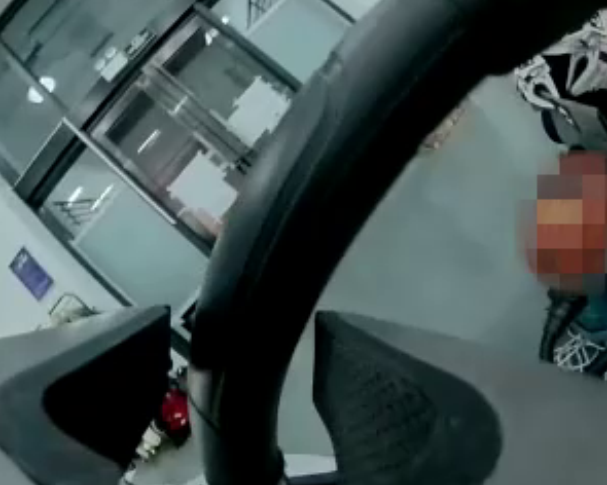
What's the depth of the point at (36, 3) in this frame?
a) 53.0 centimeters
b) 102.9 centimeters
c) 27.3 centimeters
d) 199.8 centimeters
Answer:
d) 199.8 centimeters
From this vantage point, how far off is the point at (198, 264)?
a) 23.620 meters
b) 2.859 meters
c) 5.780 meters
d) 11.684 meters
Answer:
b) 2.859 meters
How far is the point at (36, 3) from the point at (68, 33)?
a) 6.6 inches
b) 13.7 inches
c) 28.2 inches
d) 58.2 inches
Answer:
c) 28.2 inches
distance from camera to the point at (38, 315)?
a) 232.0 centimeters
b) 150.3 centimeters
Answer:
a) 232.0 centimeters
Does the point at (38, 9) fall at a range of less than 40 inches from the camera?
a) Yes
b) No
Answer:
b) No
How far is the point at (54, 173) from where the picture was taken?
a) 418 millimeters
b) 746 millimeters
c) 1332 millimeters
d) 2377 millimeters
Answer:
d) 2377 millimeters
